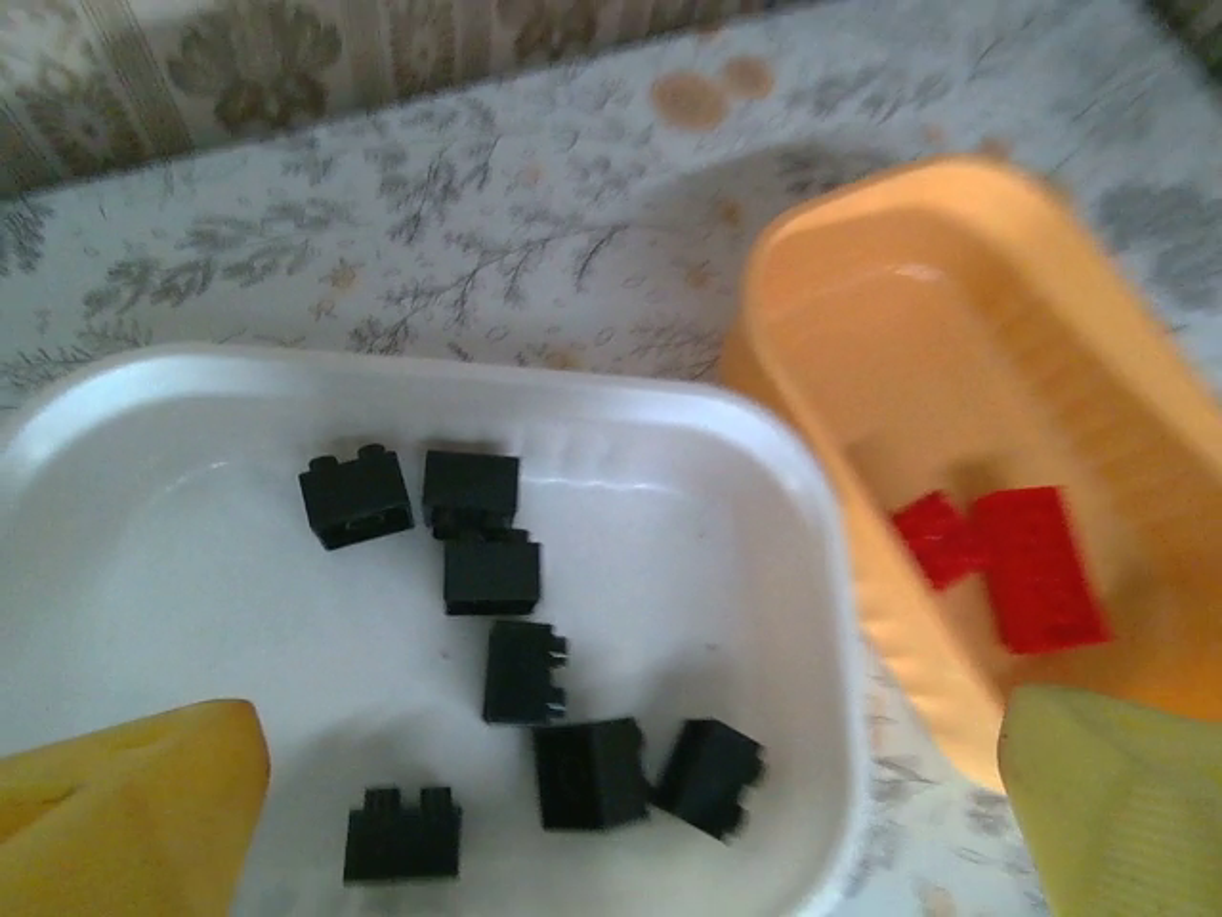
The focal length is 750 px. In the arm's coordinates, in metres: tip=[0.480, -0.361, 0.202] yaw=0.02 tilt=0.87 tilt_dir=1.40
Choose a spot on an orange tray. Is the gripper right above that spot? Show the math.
Orange tray: pixel (860, 362)
Going straight down, the gripper lands at: (519, 759)
Gap right in the picture ≈ 0.144 m
Gap up in the picture ≈ 0.164 m
Picture right, in the arm's axes = (cos(yaw), sin(yaw)) = (cos(0.02), sin(0.02)) = (1.000, 0.020)
Picture up, in the arm's axes = (-sin(yaw), cos(yaw)) = (-0.020, 1.000)
Move = gap right × picture right + gap up × picture up = 0.144 × (1.000, 0.020) + 0.164 × (-0.020, 1.000) = (0.141, 0.167) m
Target = tip + move = (0.480, -0.361) + (0.141, 0.167) = (0.621, -0.194) m
Distance to move = √(0.141² + 0.167²) = 0.219 m
Lined up (within 0.02 m)? 0.219 ≥ 0.02, so no
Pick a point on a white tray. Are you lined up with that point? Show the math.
White tray: pixel (170, 411)
Going straight down, the gripper lands at: (519, 759)
Gap right in the picture ≈ -0.114 m
Gap up in the picture ≈ 0.098 m
Picture right, in the arm's axes = (cos(yaw), sin(yaw)) = (cos(0.02), sin(0.02)) = (1.000, 0.020)
Picture up, in the arm's axes = (-sin(yaw), cos(yaw)) = (-0.020, 1.000)
Move = gap right × picture right + gap up × picture up = -0.114 × (1.000, 0.020) + 0.098 × (-0.020, 1.000) = (-0.116, 0.096) m
Target = tip + move = (0.480, -0.361) + (-0.116, 0.096) = (0.364, -0.265) m
Distance to move = √((-0.116)² + 0.096²) = 0.151 m
Lined up (within 0.02 m)? 0.151 ≥ 0.02, so no
